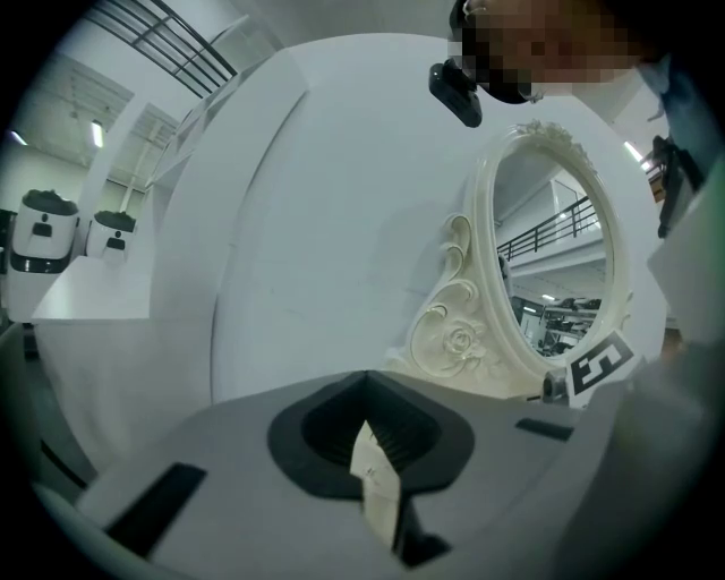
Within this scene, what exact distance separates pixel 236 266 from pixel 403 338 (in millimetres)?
551

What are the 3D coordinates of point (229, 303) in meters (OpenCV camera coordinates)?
(-0.444, 0.047, 0.480)

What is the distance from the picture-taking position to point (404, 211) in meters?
0.364

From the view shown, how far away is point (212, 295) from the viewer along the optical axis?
1.559 ft

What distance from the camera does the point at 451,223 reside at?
0.282 meters

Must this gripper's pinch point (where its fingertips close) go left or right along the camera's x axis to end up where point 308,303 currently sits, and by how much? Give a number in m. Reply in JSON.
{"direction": "left", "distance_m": 0.143}

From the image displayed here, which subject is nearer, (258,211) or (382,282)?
(382,282)

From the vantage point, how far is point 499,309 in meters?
0.248

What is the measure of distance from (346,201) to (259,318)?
1.319ft

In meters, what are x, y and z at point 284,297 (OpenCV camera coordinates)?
(-0.208, 0.023, 0.427)

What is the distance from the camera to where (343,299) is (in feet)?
1.270

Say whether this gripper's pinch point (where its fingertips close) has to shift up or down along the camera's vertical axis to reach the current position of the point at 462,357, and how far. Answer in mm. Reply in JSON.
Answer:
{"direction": "down", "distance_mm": 65}

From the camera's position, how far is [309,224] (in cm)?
42.7

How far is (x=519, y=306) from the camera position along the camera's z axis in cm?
27.7

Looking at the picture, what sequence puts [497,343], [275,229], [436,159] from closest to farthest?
[497,343] → [436,159] → [275,229]

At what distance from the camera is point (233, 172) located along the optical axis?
42.8cm

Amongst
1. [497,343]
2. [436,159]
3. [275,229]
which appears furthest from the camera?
[275,229]

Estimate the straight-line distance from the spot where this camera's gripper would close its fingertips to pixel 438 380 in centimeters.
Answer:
23.7

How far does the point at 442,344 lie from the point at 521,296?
0.210m

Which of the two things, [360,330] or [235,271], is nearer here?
[360,330]

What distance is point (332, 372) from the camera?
0.380m

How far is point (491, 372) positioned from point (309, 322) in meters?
0.404

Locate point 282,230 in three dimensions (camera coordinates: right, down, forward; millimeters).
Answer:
(-232, -167, 448)

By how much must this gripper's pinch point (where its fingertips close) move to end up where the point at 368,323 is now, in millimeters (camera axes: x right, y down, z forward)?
(3, 23, 258)

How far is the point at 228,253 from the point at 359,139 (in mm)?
565

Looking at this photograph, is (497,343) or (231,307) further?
(231,307)

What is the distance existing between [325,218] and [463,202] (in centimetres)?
33.3
